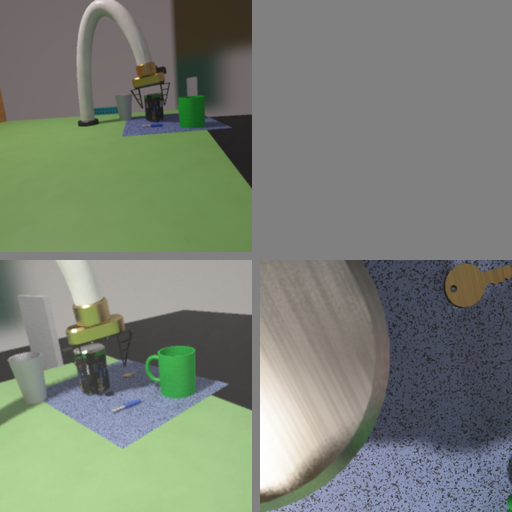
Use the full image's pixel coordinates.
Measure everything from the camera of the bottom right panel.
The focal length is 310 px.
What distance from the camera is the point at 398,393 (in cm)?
18.3

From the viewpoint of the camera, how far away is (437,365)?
18.5 cm

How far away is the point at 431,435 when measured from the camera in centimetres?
18.8

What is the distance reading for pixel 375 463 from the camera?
184mm

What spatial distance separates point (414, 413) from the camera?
0.185 meters

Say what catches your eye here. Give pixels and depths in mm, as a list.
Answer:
- key [472, 283]: 182 mm

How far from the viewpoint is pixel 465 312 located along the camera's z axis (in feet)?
0.610

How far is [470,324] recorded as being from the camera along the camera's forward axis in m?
0.187
